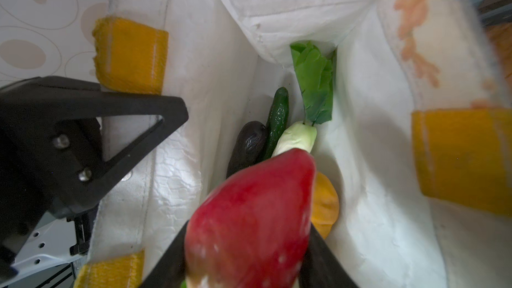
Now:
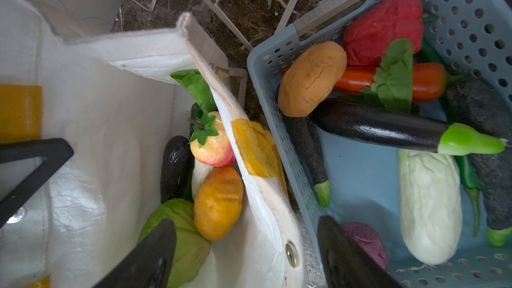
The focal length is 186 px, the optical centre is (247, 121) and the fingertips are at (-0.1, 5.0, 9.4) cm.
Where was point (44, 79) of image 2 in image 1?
[170, 25]
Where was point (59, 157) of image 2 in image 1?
[176, 119]
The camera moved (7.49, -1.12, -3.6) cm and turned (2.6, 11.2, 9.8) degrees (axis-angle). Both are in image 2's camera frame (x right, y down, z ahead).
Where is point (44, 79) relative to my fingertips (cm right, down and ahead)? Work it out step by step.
In image 1: (170, 25)
Lens distortion: small
Without the rotation = (170, 25) rotated by (-2.6, -11.2, -9.8) degrees = (109, 44)
Parallax in x = 109 − 44 = 65 px
Pixels from centre = 109 − 247 = -138 px
Depth = (focal length × move right − pixels from centre × move ahead) ÷ parallax = (186 × 7.49 − (-138) × (-3.6)) ÷ 65 = (1393.14 − 496.8) ÷ 65 = 896.34 ÷ 65 = 13.8 cm
Right of the camera ≈ -15.1 cm
Down from the camera ≈ -2.9 cm
Offset = (right, down, depth) − fingertips = (-15.1, -2.9, 13.8) − (-0.1, 5.0, 9.4) = (-15.0, -7.9, 4.4) cm
Would closing now pinch that exact spot? no
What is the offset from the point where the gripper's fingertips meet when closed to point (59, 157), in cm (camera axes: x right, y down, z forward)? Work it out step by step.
In image 1: (176, 119)
Lens distortion: small
Without the rotation = (176, 119) rotated by (-2.6, -11.2, -9.8) degrees = (132, 144)
Parallax in x = 132 − 59 = 73 px
Pixels from centre = 132 − 247 = -115 px
Depth = (focal length × move right − pixels from centre × move ahead) ÷ parallax = (186 × 7.49 − (-115) × (-3.6)) ÷ 73 = (1393.14 − 414) ÷ 73 = 979.14 ÷ 73 = 13.4 cm
Right of the camera ≈ -13.6 cm
Down from the camera ≈ 2.4 cm
Offset = (right, down, depth) − fingertips = (-13.6, 2.4, 13.4) − (-0.1, 5.0, 9.4) = (-13.5, -2.6, 4.0) cm
Would closing now pinch that exact spot? no
